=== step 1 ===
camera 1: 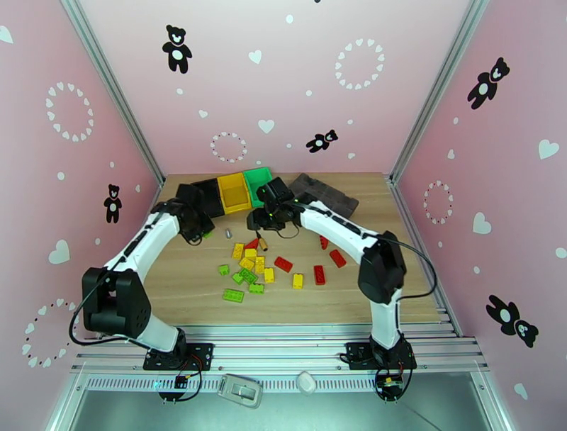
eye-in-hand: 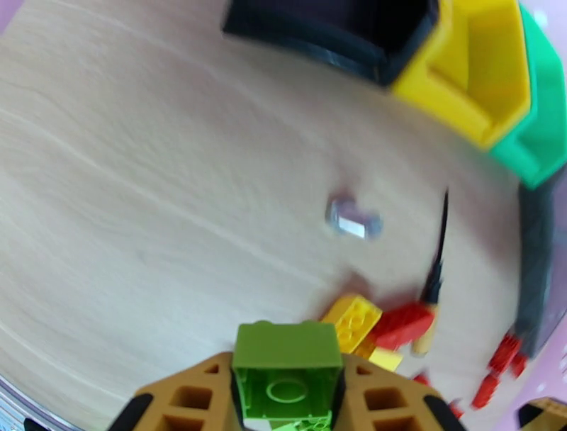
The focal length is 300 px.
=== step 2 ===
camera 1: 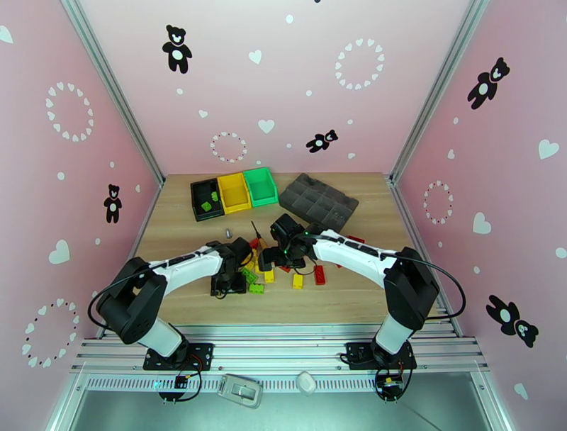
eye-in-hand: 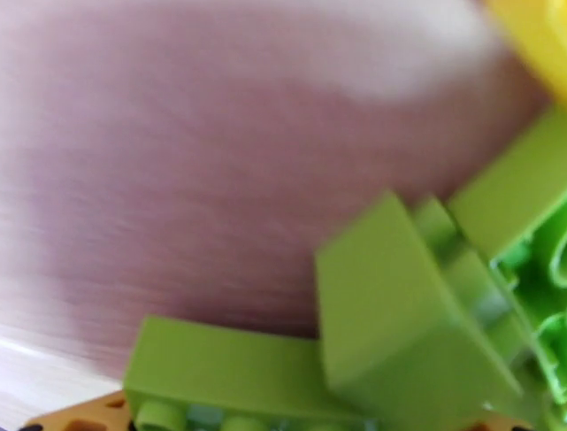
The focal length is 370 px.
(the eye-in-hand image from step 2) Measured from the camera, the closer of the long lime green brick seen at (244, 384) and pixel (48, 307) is the long lime green brick seen at (244, 384).
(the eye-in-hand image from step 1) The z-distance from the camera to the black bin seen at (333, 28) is 15.2 centimetres.
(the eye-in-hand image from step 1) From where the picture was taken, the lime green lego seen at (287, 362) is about 7.7 centimetres away.
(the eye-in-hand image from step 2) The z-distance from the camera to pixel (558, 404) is 6.6 centimetres.
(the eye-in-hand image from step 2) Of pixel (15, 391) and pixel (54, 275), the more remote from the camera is pixel (15, 391).
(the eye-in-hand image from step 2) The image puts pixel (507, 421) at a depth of 6.3 centimetres.
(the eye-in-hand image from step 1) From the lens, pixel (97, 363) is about 19.0 centimetres away.
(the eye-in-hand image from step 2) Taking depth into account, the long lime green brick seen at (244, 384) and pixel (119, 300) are 3.8 centimetres apart.
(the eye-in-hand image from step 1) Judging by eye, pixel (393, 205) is 23.4 centimetres from the camera.
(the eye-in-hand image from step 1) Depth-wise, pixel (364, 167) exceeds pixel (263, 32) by 6.9 centimetres.
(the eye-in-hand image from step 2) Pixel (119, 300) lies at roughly 8.1 centimetres from the camera.
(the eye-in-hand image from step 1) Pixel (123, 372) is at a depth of 19.7 centimetres.
